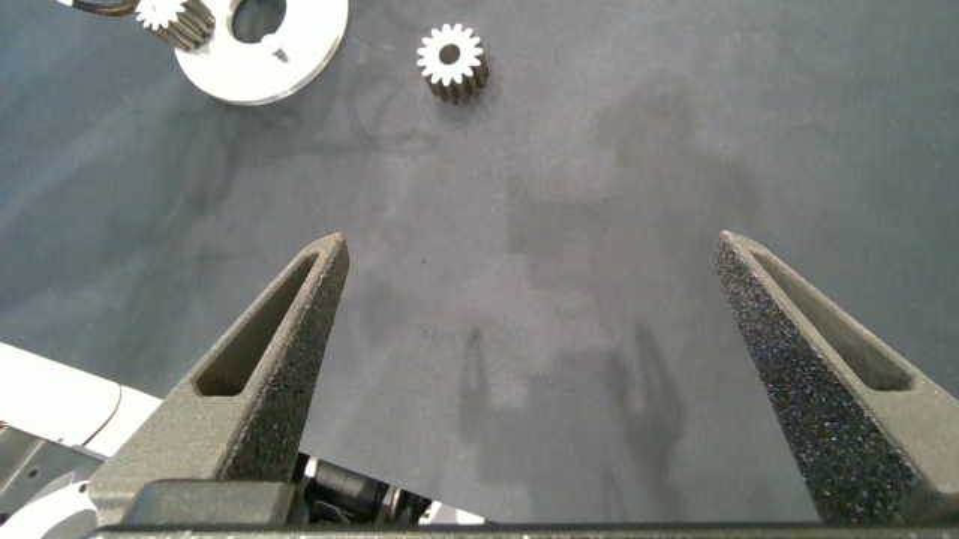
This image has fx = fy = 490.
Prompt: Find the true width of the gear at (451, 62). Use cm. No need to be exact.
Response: 4 cm

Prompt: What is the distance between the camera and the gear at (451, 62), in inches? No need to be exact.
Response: 12 in

